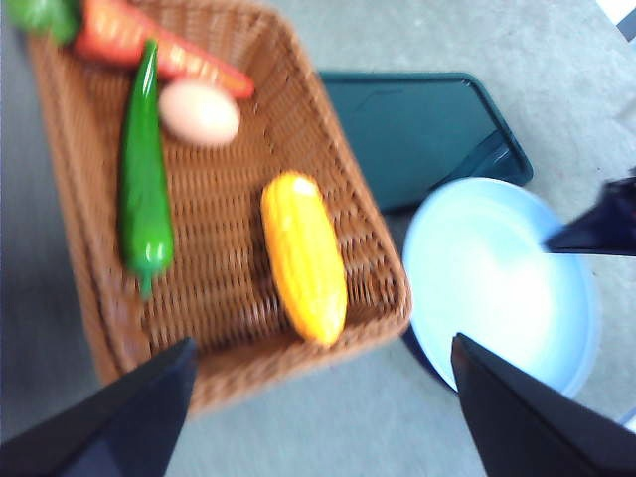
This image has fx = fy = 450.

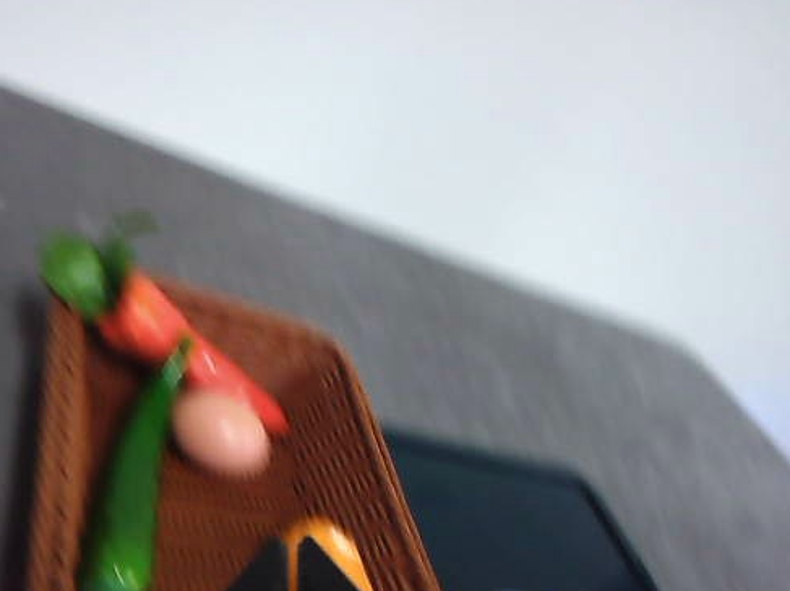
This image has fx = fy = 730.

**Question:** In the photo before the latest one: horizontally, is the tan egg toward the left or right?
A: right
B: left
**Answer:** B

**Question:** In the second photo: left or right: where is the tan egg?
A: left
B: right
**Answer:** A

